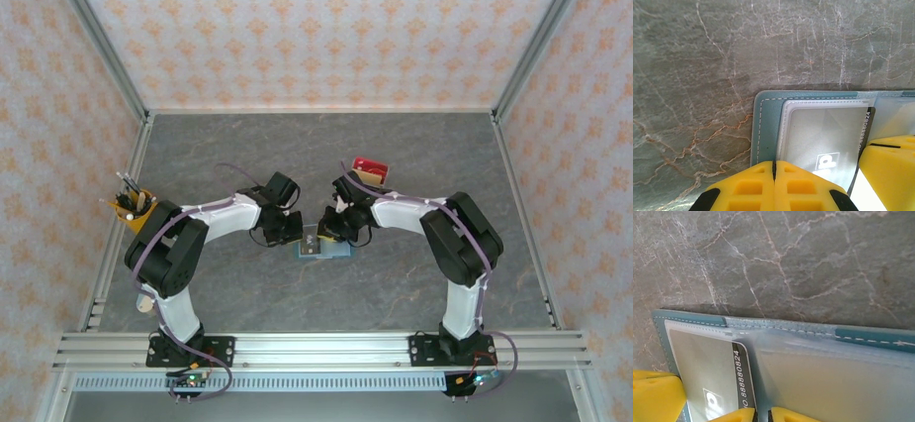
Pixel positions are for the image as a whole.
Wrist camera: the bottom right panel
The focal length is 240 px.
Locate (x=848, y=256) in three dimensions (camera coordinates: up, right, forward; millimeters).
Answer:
(16, 19, 63)

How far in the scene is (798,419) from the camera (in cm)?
7.7

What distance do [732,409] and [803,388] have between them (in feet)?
0.138

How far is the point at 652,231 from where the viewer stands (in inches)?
4.14

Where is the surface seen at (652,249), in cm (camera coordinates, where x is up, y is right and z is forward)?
(3.1, -5.6, 10.9)

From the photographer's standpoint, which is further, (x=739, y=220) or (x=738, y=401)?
(x=738, y=401)

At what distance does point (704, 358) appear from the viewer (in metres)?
0.107

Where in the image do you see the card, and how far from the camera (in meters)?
[702, 367], 0.110 meters

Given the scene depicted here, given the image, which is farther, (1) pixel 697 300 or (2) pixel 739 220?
(1) pixel 697 300

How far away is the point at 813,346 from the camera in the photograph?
73 mm

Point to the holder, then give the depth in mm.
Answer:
(894, 341), 62 mm

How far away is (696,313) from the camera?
0.348 ft

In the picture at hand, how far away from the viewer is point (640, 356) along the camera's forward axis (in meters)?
0.159

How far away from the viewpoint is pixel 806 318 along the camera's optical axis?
7.6 cm

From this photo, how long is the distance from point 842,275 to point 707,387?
82 millimetres

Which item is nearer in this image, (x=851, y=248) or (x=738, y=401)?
(x=851, y=248)

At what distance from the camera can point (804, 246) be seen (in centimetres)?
6.9

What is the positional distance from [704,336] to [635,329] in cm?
7.5

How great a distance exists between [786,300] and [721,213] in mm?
37
